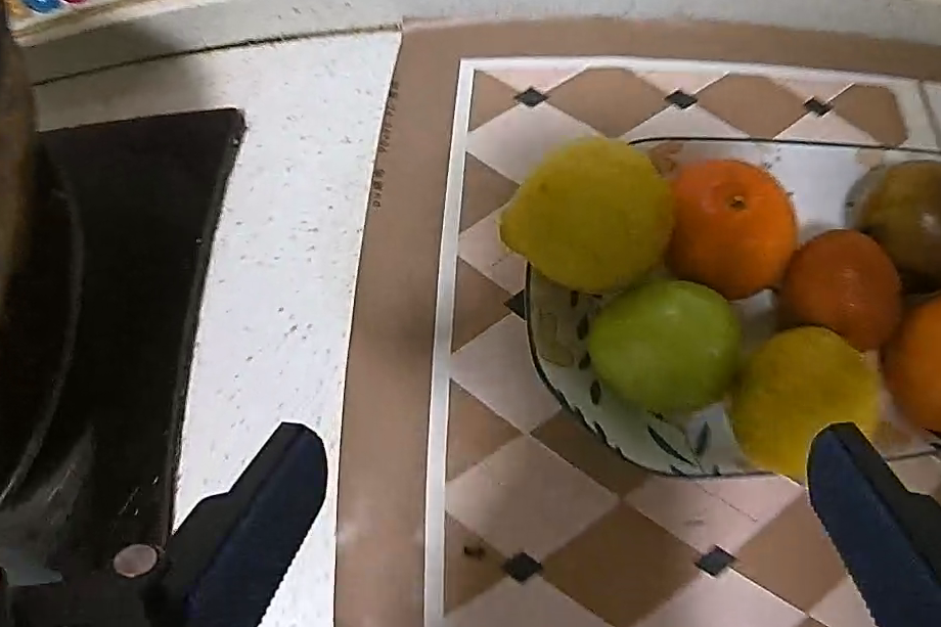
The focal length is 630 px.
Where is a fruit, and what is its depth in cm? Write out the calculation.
Location: (590, 216)
Edges: (535, 168), (655, 265)
Span in the image = √((655 - 535)² + (265 - 168)²) = 154 px
Actual span ≈ 5.9 cm
Distance from the camera = focal length × actual span / span in the image = 630 × 5.9 / 154 = 24.1 cm
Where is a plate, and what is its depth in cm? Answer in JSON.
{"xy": [823, 175], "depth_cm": 30.1}
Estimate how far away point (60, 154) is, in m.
0.325
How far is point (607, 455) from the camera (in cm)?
26.4
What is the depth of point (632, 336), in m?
0.231
